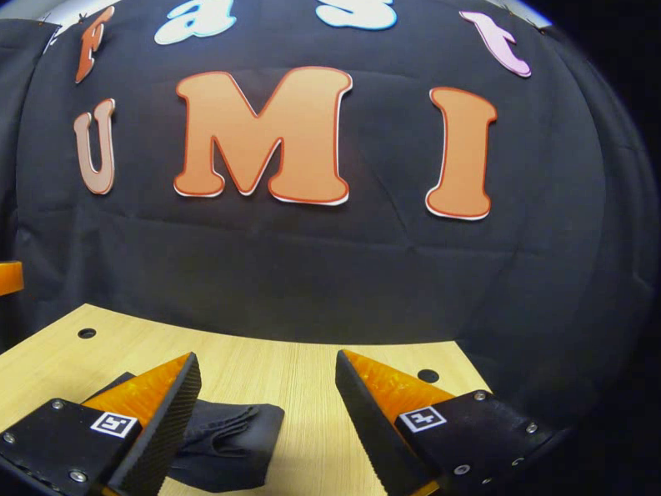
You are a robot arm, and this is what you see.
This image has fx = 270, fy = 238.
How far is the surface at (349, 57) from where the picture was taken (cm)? 40.3 centimeters
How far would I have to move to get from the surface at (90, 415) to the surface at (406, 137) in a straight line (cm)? 56.5 centimeters
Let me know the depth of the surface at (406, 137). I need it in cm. 46.0 centimeters
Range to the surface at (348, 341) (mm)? 621 millimeters
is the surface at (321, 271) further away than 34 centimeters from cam yes
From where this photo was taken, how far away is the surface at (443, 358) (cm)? 58.6 centimeters
